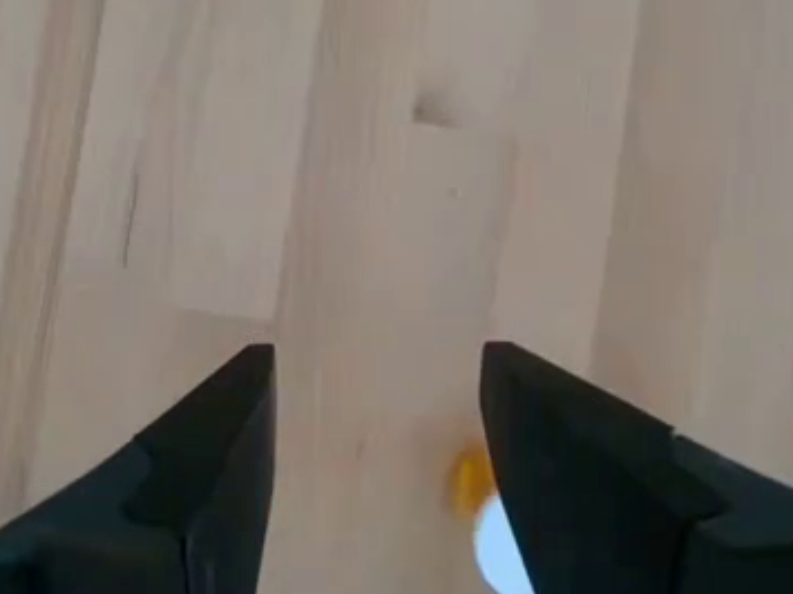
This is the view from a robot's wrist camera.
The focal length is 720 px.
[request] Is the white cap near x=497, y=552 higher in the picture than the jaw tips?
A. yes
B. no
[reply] B
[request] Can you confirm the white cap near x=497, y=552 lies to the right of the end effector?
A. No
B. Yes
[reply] B
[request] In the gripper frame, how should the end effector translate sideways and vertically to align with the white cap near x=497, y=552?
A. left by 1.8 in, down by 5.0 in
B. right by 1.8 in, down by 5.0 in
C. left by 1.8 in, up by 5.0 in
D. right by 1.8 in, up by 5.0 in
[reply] B
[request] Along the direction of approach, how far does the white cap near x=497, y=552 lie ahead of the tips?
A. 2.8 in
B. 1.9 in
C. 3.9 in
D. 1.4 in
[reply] C
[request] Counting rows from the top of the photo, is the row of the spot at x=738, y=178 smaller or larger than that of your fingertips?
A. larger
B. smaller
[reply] B
